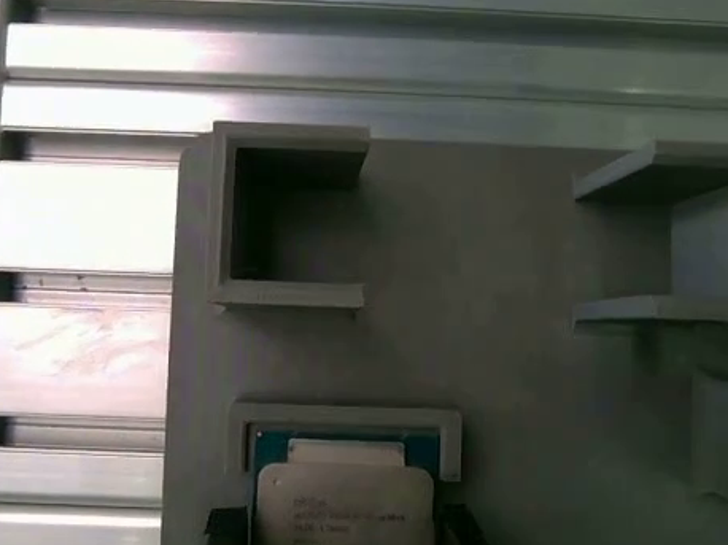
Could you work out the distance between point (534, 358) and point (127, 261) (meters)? That's roughly 0.115m.
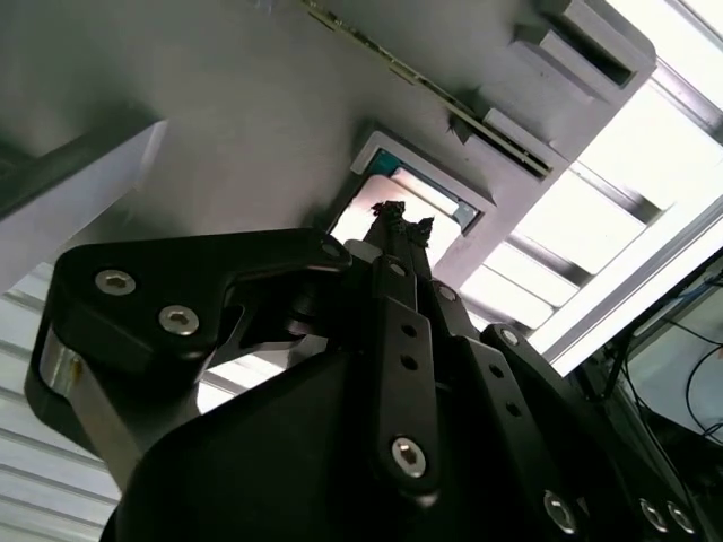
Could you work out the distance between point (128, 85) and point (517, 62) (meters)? That's roughly 0.141m.
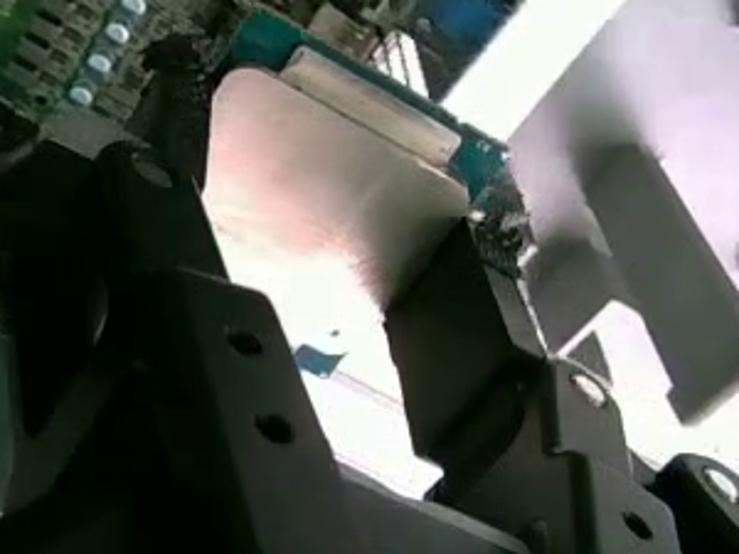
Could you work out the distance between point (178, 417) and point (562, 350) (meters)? That's roughly 0.341m.
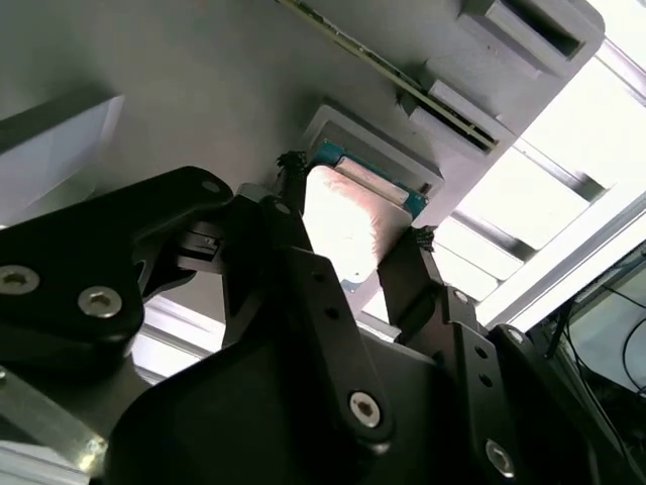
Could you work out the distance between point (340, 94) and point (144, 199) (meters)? That's roughly 0.092m.
